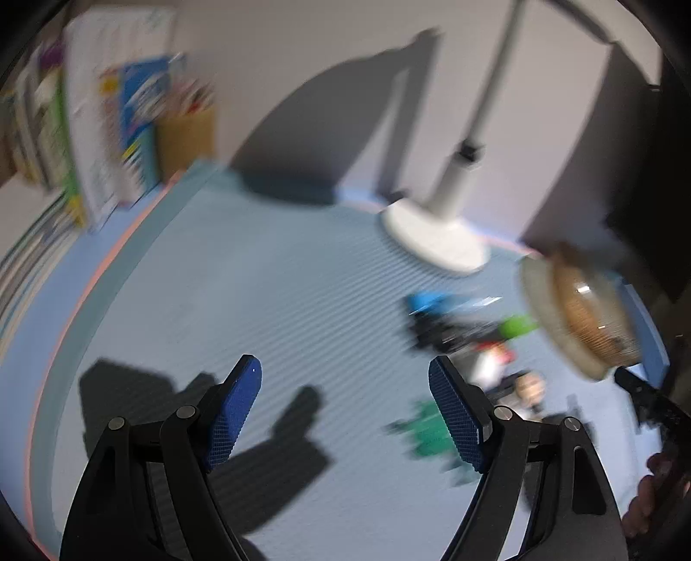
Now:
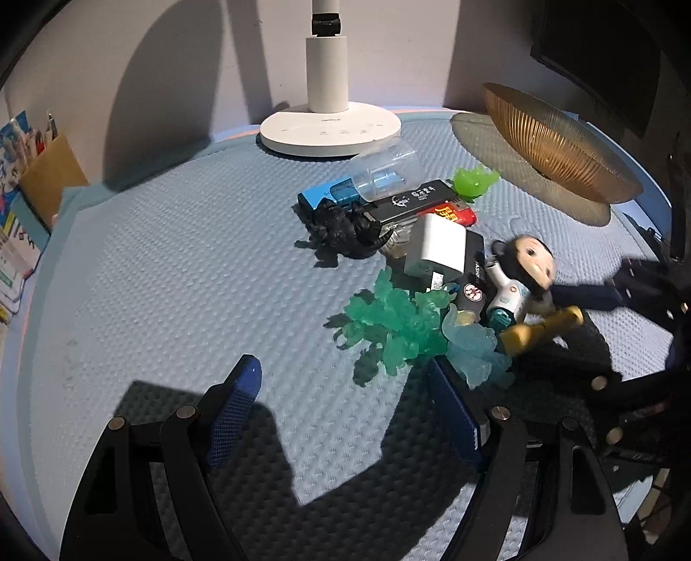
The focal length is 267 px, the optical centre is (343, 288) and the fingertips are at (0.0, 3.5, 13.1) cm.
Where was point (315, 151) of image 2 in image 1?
[421, 253]
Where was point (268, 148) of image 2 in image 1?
[388, 234]
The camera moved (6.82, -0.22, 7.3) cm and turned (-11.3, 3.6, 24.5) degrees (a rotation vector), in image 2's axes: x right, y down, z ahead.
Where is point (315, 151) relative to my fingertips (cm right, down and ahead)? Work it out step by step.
Same point in image 1: (421, 253)
Lens distortion: too large to triangulate
Depth by eye ≈ 21.3 cm
Right of the camera ≈ -2.5 cm
Down from the camera ≈ -12.2 cm
From the fingertips = (right, down, depth) - fingertips = (-2.5, -12.2, 21.3) - (0.0, 3.5, 13.1) = (-2.5, -15.7, 8.2) cm
Is that point where the fingertips would close? no
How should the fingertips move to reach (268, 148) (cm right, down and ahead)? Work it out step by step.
Same point in image 1: (388, 234)
Lens distortion: too large to triangulate
Depth by eye ≈ 23.6 cm
Right of the camera ≈ -7.5 cm
Down from the camera ≈ -14.2 cm
From the fingertips = (right, down, depth) - fingertips = (-7.5, -14.2, 23.6) - (0.0, 3.5, 13.1) = (-7.5, -17.7, 10.5) cm
Is that point where the fingertips would close? no
